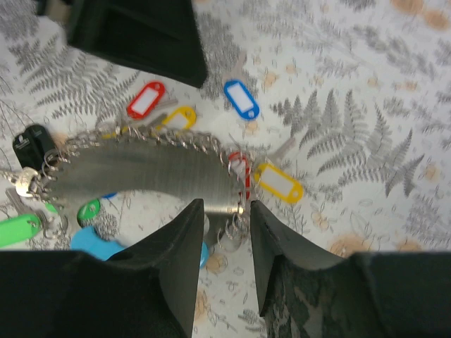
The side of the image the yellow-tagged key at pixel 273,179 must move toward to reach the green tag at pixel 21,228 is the left.
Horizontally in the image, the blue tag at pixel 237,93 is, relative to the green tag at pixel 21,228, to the right.
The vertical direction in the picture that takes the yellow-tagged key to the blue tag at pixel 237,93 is up.
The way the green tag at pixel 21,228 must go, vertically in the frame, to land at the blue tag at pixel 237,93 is up.
